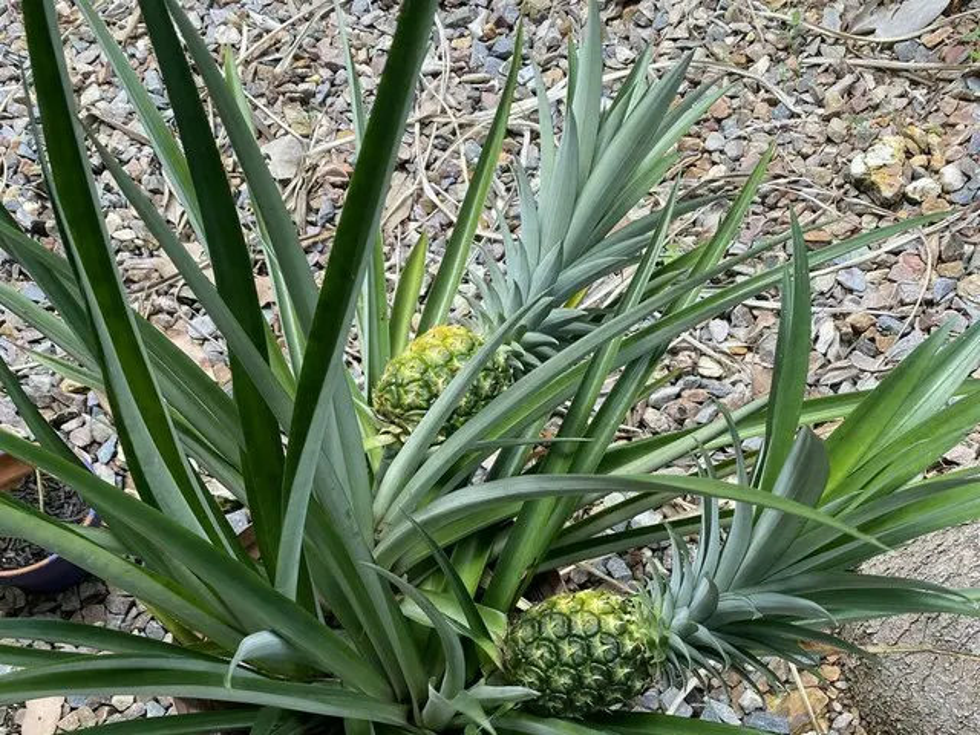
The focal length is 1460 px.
the unripe green pineapple at (584,651) z distance from camera: 124 centimeters
est. distance the point at (389,424) to the unripe green pineapple at (584,651): 32 centimeters
further back: the point at (316,359) or the point at (460,264): the point at (460,264)
the point at (389,424) z distance from camera: 143 centimeters
the point at (325,369) depth value: 99 centimeters
